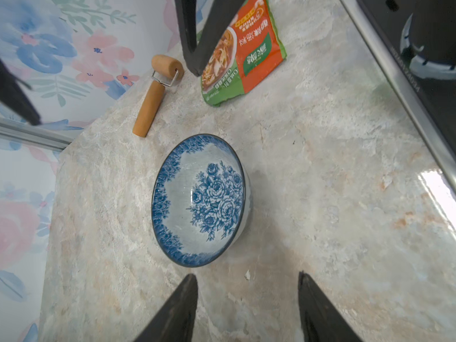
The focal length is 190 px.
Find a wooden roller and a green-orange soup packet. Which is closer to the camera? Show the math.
Wooden roller: at (152, 97), depth: about 32.6 cm
Green-orange soup packet: at (243, 51), depth: about 26.0 cm
Compare the depths: 26.0 < 32.6
Closer: green-orange soup packet
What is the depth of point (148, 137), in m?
0.34
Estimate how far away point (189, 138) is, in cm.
21.1
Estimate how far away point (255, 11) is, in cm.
25.9
